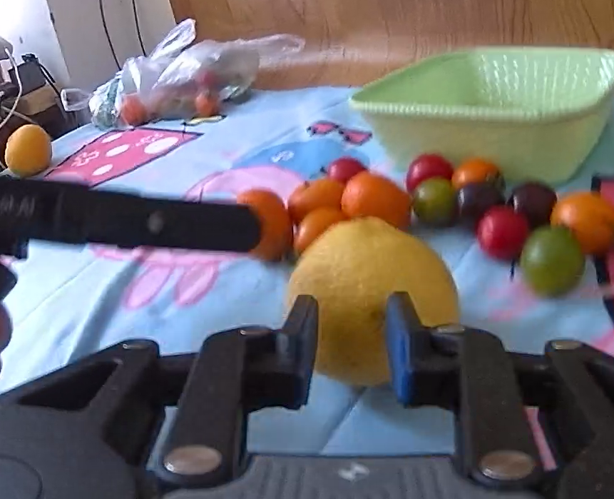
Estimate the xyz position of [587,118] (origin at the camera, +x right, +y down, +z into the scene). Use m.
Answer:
(0.155, -0.069, 0.257)

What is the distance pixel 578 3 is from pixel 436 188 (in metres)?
0.30

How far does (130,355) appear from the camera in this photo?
89 mm

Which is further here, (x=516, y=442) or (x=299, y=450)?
(x=299, y=450)

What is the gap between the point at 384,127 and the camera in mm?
330

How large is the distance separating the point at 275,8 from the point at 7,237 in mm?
602

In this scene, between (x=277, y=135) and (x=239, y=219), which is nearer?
(x=239, y=219)

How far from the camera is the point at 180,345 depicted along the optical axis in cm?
25.6

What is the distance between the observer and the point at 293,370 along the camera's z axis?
0.10 metres

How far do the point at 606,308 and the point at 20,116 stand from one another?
88.0cm

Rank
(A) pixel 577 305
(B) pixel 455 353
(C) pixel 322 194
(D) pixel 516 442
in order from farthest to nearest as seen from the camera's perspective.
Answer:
(C) pixel 322 194
(A) pixel 577 305
(B) pixel 455 353
(D) pixel 516 442

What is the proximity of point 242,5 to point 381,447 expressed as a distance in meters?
0.66

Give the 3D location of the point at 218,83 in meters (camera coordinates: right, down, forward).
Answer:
(-0.110, -0.199, 0.619)

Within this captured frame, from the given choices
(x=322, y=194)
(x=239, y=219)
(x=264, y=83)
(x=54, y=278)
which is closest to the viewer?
(x=239, y=219)

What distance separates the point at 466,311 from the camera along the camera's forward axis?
222 mm

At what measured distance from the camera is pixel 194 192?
41.3cm

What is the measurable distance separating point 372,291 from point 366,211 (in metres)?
0.13

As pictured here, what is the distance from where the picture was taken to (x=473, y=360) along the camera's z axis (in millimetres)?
87

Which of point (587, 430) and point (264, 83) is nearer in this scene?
point (587, 430)

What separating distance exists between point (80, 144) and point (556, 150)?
58.4 cm

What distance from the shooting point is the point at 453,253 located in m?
0.26

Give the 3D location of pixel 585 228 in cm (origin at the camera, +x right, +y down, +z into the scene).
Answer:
(12.4, -0.7, 21.4)

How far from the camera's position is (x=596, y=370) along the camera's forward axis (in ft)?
0.26
